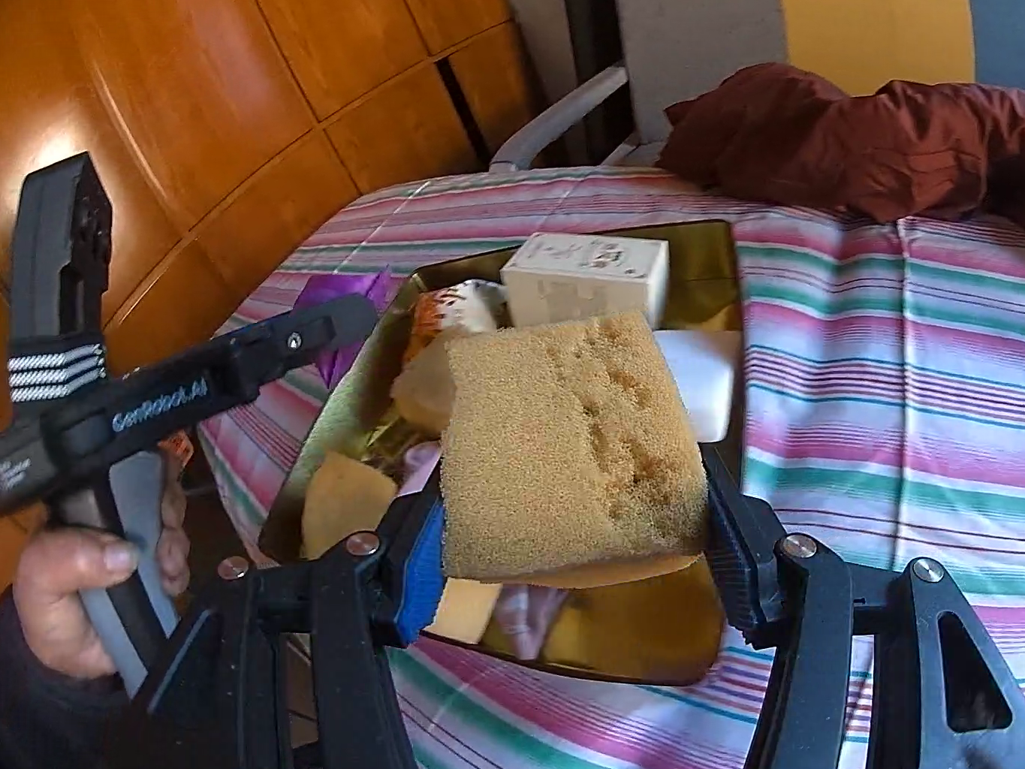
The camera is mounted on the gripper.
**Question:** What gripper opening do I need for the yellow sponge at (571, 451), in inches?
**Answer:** 2.3 in or so.

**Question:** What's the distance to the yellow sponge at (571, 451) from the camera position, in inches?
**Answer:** The yellow sponge at (571, 451) sits about 4.1 in away.

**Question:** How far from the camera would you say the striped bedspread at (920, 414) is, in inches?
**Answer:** The camera is 8.1 in from the striped bedspread.

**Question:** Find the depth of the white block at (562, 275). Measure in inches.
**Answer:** Looks like 11.0 in.

